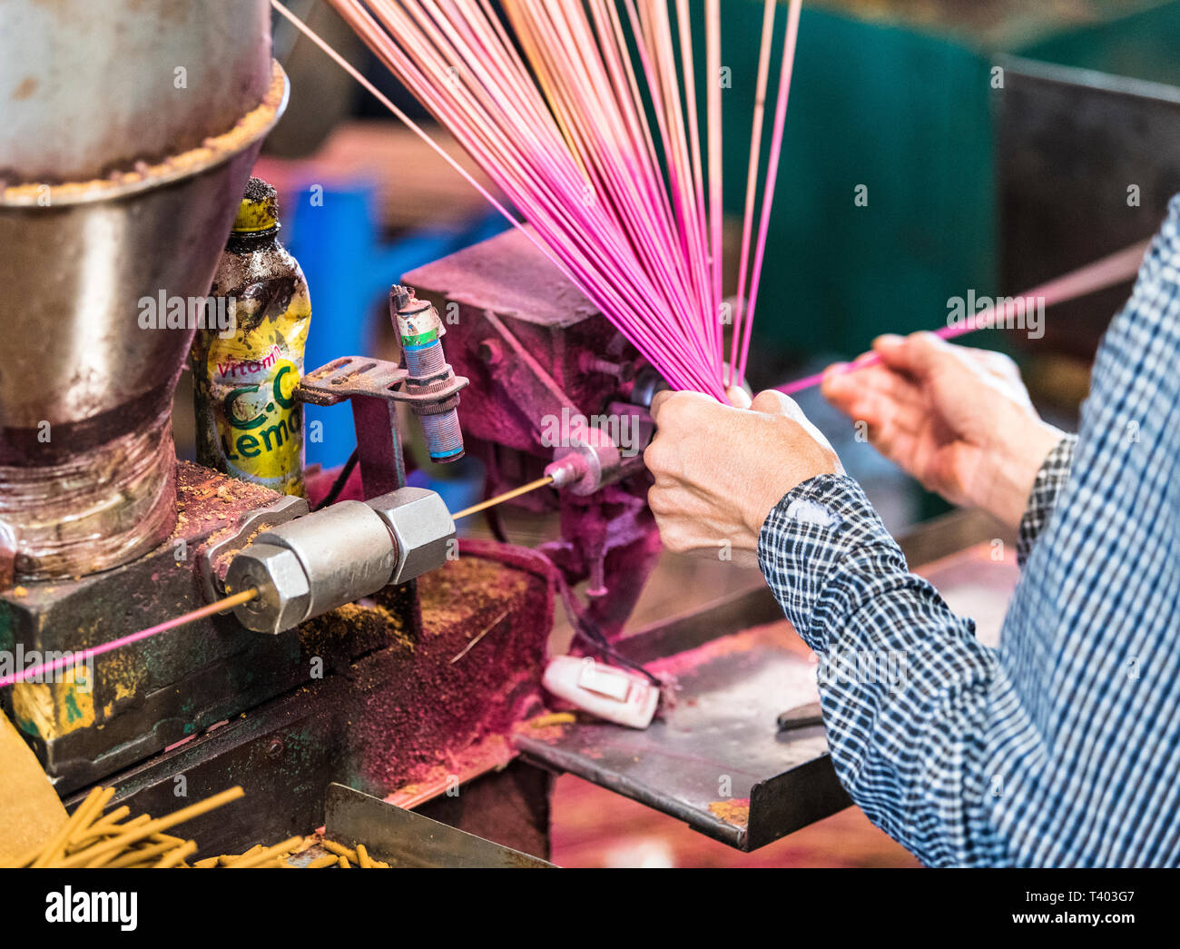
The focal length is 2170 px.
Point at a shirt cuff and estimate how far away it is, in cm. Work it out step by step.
Pixel: (821, 550)
Edge pixels: (801, 635), (845, 477)
Apparent size = sqrt((845 - 801)^2 + (635 - 477)^2) = 164 px
Real size ≈ 9.0 cm
Depth = focal length * real size / apparent size = 2170 * 9.0 / 164 = 119.1 cm
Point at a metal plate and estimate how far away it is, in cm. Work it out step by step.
Pixel: (746, 705)
Edge pixels: (604, 786), (1001, 535)
Apparent size = sqrt((1001 - 604)^2 + (786 - 535)^2) = 470 px
Real size ≈ 31.0 cm
Depth = focal length * real size / apparent size = 2170 * 31.0 / 470 = 143.1 cm
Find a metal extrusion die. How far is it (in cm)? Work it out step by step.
Pixel: (339, 556)
Edge pixels: (228, 589), (449, 514)
Apparent size = sqrt((449 - 228)^2 + (589 - 514)^2) = 233 px
Real size ≈ 13.0 cm
Depth = focal length * real size / apparent size = 2170 * 13.0 / 233 = 121.1 cm
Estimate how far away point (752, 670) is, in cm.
152.7
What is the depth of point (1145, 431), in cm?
101.2
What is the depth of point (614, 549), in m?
1.489
